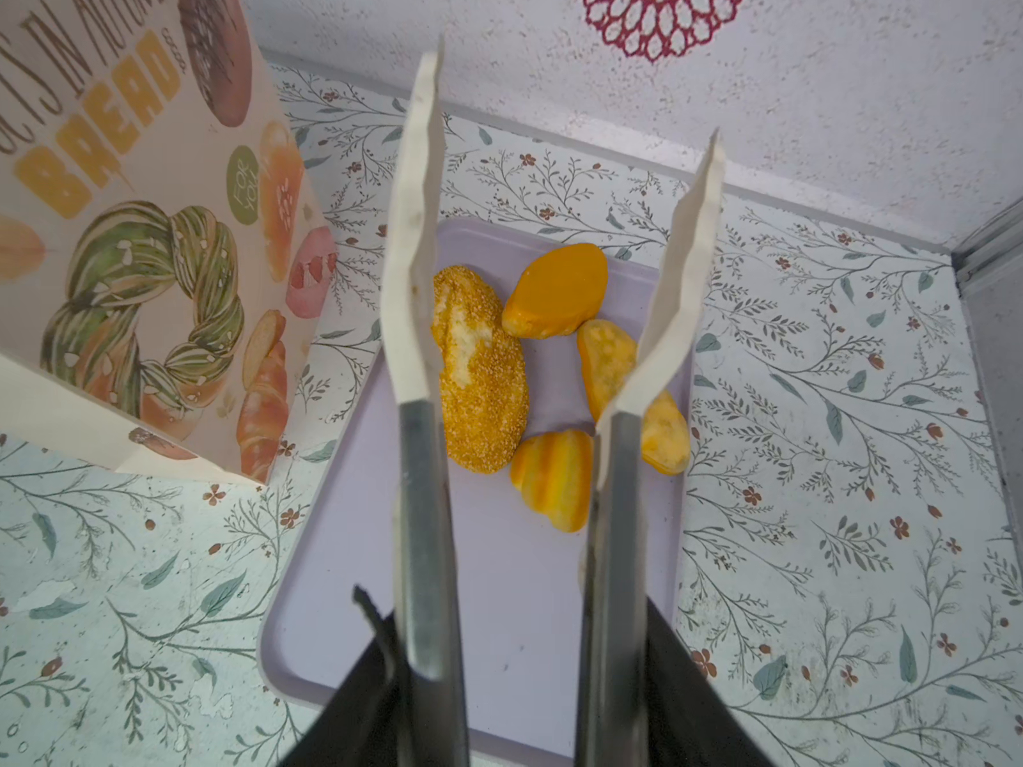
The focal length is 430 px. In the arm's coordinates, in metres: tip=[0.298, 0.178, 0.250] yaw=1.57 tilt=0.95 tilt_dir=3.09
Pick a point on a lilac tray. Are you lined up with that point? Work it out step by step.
Lilac tray: at (520, 595)
Where the gripper would land if it went straight down: (503, 613)
Offset right in the picture ≈ 0.012 m
Offset up in the picture ≈ 0.011 m
Picture right, in the arm's axes = (cos(yaw), sin(yaw)) = (cos(1.57), sin(1.57)) = (0.001, 1.000)
Picture up, in the arm's axes = (-sin(yaw), cos(yaw)) = (-1.000, 0.001)
Move = offset right × picture right + offset up × picture up = 0.012 × (0.001, 1.000) + 0.011 × (-1.000, 0.001) = (-0.011, 0.012) m
Goal = tip + move = (0.298, 0.178) + (-0.011, 0.012) = (0.287, 0.190) m
Length of the move = √((-0.011)² + 0.012²) = 0.016 m
Lined up (within 0.02 m)? 0.016 < 0.02, so yes
